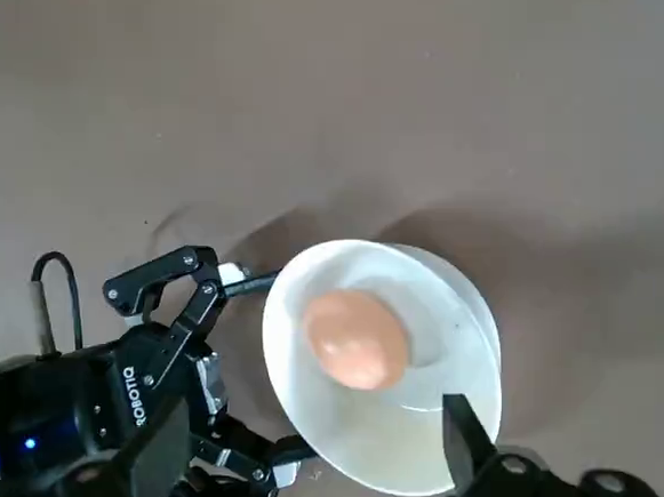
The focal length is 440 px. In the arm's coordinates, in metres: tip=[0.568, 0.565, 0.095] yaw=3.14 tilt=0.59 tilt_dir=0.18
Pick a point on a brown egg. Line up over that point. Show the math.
Brown egg: pixel (356, 334)
Going straight down, the gripper lands at: (381, 350)
Gap right in the image ≈ -0.011 m
Gap up in the image ≈ 0.006 m
Image right, in the arm's axes = (cos(yaw), sin(yaw)) = (cos(3.14), sin(3.14)) = (-1.000, 0.002)
Image up, in the arm's axes = (-sin(yaw), cos(yaw)) = (-0.002, -1.000)
Move = gap right × image right + gap up × image up = -0.011 × (-1.000, 0.002) + 0.006 × (-0.002, -1.000) = (0.011, -0.006) m
Target = tip + move = (0.568, 0.565) + (0.011, -0.006) = (0.579, 0.559) m
Length of the move = √(0.011² + (-0.006)²) = 0.013 m
Already lined up (within 0.02 m)? 0.013 < 0.02, so yes
